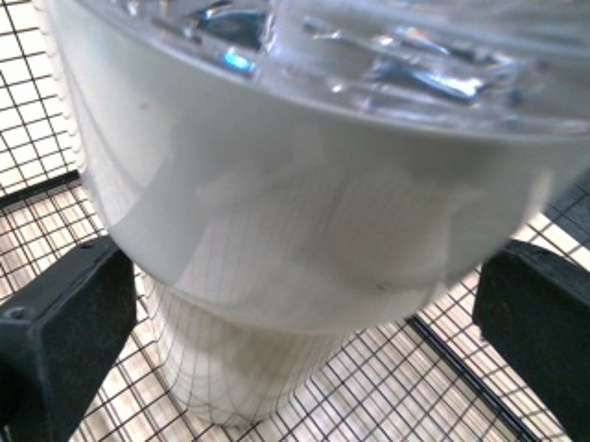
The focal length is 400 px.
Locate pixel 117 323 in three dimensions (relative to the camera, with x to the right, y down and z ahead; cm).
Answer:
(-3.7, 2.1, 8.1)

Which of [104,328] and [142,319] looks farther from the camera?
[142,319]

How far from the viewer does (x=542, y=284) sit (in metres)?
0.076

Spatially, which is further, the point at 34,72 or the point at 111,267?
the point at 34,72

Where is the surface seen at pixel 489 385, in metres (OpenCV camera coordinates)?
(0.112, 0.096, 0.240)

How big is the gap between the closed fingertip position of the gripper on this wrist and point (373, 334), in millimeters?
149

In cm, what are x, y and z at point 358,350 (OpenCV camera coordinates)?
(3.6, 7.4, 23.2)

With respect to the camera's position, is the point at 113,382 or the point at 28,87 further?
the point at 28,87

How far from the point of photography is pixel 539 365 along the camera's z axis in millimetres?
77

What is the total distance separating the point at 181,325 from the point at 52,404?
0.155ft

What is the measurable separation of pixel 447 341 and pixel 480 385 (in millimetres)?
28

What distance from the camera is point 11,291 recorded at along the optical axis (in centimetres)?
20.5

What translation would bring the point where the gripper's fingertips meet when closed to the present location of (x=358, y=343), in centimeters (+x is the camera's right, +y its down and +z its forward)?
(3.6, 6.5, 12.3)

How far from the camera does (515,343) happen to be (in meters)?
0.083

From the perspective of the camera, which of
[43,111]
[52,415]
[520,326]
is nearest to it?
[52,415]

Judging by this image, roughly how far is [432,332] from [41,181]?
267 millimetres

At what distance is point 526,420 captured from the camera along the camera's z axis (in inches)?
9.11

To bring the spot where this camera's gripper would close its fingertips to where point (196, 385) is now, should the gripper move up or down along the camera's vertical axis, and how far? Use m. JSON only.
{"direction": "down", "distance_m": 0.053}

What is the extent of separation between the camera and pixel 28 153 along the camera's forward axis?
264 mm

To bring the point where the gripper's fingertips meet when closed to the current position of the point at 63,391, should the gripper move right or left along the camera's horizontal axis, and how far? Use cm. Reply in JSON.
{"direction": "left", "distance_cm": 3.8}

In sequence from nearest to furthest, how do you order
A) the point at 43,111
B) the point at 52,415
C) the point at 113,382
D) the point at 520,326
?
the point at 52,415 < the point at 520,326 < the point at 113,382 < the point at 43,111

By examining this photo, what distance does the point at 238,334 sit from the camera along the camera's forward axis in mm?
94

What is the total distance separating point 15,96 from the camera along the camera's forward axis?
11.60 inches

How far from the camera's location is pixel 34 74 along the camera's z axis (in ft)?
1.027

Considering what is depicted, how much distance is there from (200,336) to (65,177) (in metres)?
0.204

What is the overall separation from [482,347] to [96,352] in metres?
0.242

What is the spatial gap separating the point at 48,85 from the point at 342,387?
12.31 inches
